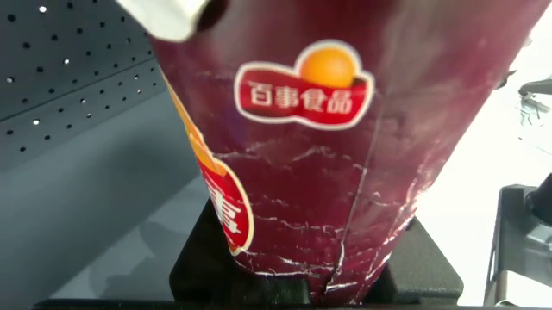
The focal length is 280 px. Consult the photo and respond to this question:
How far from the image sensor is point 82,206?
0.27 m

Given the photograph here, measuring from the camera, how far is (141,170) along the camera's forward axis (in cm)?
30.6

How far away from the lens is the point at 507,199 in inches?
16.38

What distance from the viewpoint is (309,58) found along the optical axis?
35mm

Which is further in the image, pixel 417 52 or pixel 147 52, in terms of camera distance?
pixel 147 52

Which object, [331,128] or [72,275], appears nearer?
[331,128]

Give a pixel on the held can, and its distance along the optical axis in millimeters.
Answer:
(327,155), 44 millimeters

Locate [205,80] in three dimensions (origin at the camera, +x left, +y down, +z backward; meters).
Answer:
(0.010, -0.011, -0.039)

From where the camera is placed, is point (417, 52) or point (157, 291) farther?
point (157, 291)

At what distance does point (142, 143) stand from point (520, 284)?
474 mm

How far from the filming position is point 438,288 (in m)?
0.07

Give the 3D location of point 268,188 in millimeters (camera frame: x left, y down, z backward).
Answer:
(1, 5, -49)

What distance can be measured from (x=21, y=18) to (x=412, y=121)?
0.30 metres

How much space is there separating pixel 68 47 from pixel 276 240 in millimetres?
305

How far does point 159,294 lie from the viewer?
0.23 m

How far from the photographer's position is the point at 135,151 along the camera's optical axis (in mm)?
322

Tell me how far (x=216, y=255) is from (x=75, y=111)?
0.31m

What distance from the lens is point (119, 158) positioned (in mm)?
311
